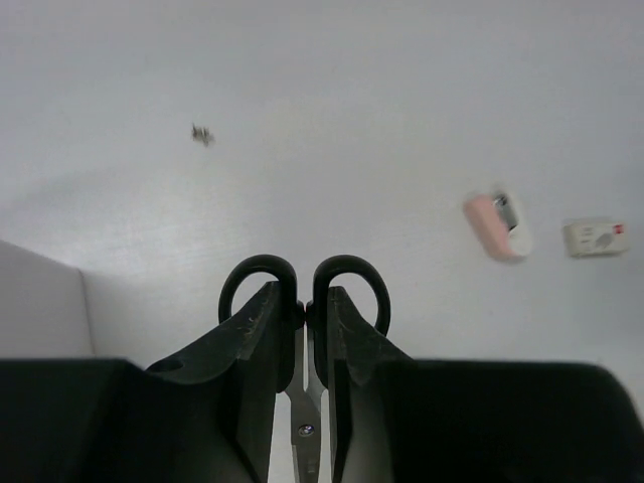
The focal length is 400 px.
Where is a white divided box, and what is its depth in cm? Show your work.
Position in the image: (605, 236)
Edges: (566, 239), (627, 235)
Size in pixels = sqrt((627 - 566)**2 + (239 - 235)**2) = 61 px
Physical size ~ 5.7 cm
Depth = focal length * physical size / size in pixels = 400 * 5.7 / 61 = 37.4 cm
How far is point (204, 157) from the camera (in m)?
0.339
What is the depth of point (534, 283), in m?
0.365
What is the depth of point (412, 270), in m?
0.349
